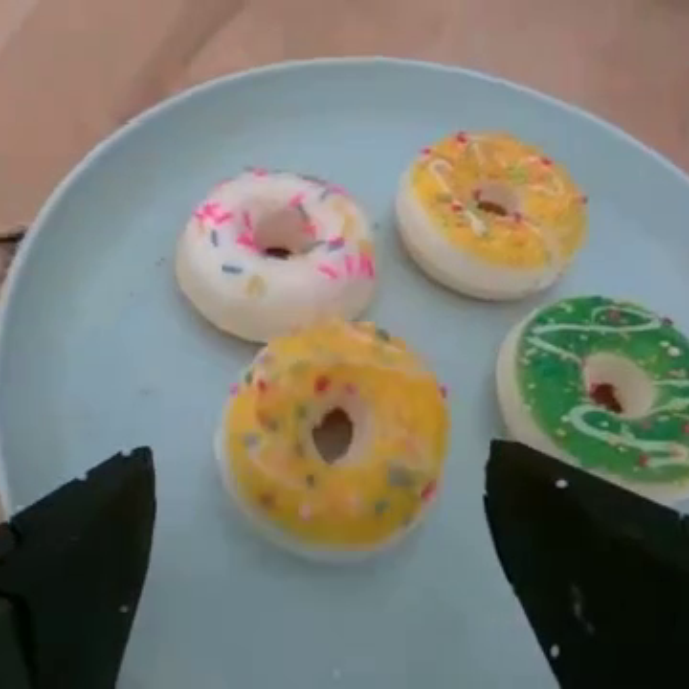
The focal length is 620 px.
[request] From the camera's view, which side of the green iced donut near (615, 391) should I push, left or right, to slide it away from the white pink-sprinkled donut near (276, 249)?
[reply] Left.
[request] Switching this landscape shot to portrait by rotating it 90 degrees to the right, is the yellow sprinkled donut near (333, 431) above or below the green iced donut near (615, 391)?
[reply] Above.
